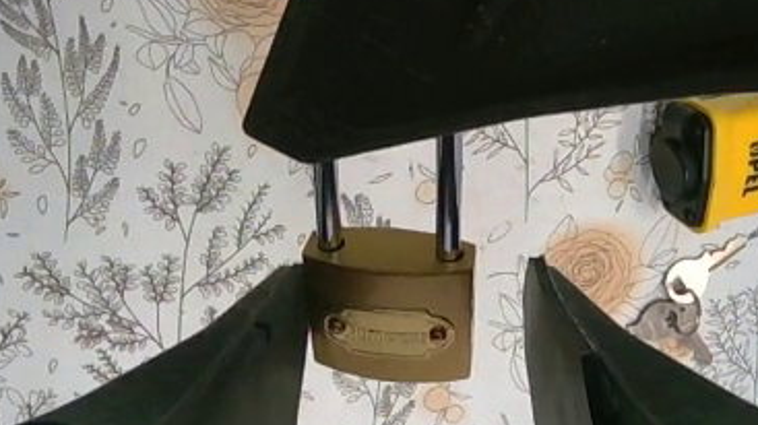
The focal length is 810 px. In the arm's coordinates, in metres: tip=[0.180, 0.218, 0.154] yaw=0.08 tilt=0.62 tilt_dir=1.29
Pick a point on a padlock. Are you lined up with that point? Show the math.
Padlock: at (389, 291)
Spot straight below the gripper: (416, 280)
Offset right in the picture ≈ -0.008 m
Offset up in the picture ≈ 0.004 m
Picture right, in the arm's axes = (cos(yaw), sin(yaw)) = (cos(0.08), sin(0.08)) = (0.997, 0.080)
Picture up, in the arm's axes = (-sin(yaw), cos(yaw)) = (-0.080, 0.997)
Move = offset right × picture right + offset up × picture up = -0.008 × (0.997, 0.080) + 0.004 × (-0.080, 0.997) = (-0.008, 0.003) m
Goal = tip + move = (0.180, 0.218) + (-0.008, 0.003) = (0.172, 0.221) m
Length of the move = √((-0.008)² + 0.003²) = 0.009 m
Lined up (within 0.02 m)? 0.009 < 0.02, so yes
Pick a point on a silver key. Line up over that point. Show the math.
Silver key: at (686, 275)
Spot straight below the gripper: (416, 280)
Offset right in the picture ≈ 0.146 m
Offset up in the picture ≈ -0.075 m
Picture right, in the arm's axes = (cos(yaw), sin(yaw)) = (cos(0.08), sin(0.08)) = (0.997, 0.080)
Picture up, in the arm's axes = (-sin(yaw), cos(yaw)) = (-0.080, 0.997)
Move = offset right × picture right + offset up × picture up = 0.146 × (0.997, 0.080) + (-0.075) × (-0.080, 0.997) = (0.152, -0.063) m
Goal = tip + move = (0.180, 0.218) + (0.152, -0.063) = (0.332, 0.155) m
Length of the move = √(0.152² + (-0.063)²) = 0.165 m
Lined up already (within 0.02 m)? 0.165 ≥ 0.02, so no
